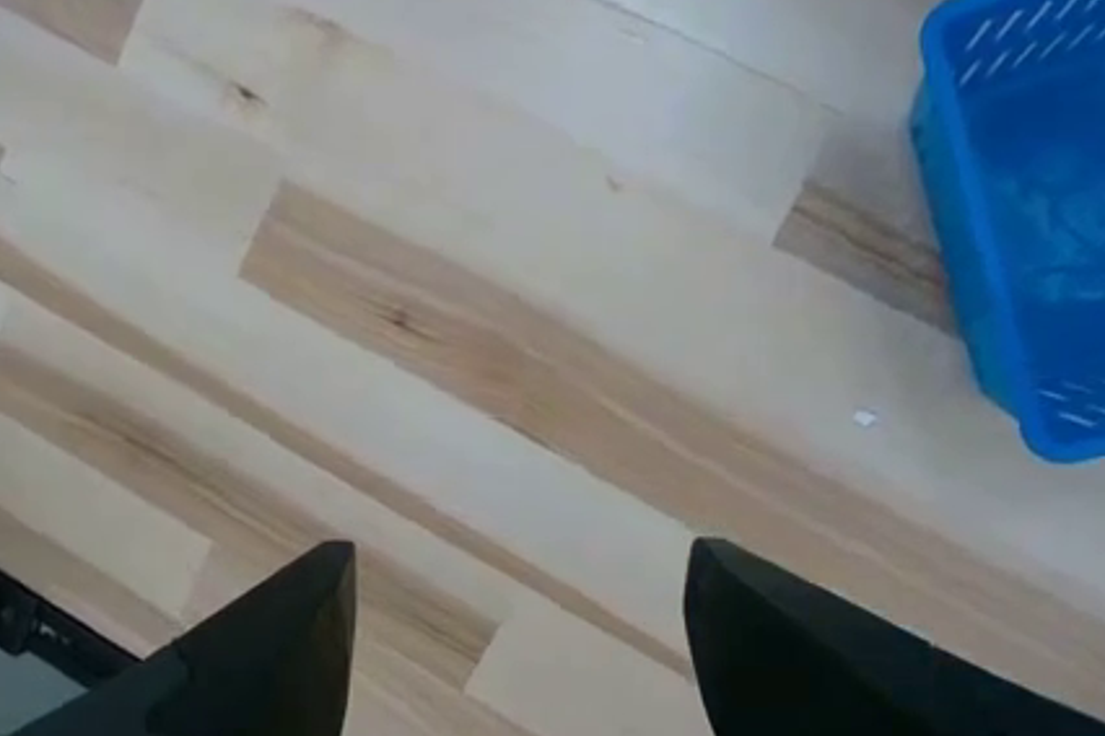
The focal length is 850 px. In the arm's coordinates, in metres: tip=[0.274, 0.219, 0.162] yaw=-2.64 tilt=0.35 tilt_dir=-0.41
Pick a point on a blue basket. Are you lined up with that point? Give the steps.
Blue basket: pixel (1090, 107)
Where the gripper would land: (591, 442)
Gap right in the picture ~ 0.142 m
Gap up in the picture ~ 0.101 m
Picture right, in the arm's axes = (cos(yaw), sin(yaw)) = (cos(-2.64), sin(-2.64)) = (-0.877, -0.481)
Picture up, in the arm's axes = (-sin(yaw), cos(yaw)) = (0.481, -0.877)
Move = gap right * picture right + gap up * picture up = 0.142 * (-0.877, -0.481) + 0.101 * (0.481, -0.877) = (-0.076, -0.157) m
New position = tip + move = (0.274, 0.219) + (-0.076, -0.157) = (0.198, 0.062) m
Distance to move = sqrt((-0.076)**2 + (-0.157)**2) = 0.174 m
Lined up (within 0.02 m)? 0.174 >= 0.02, so no
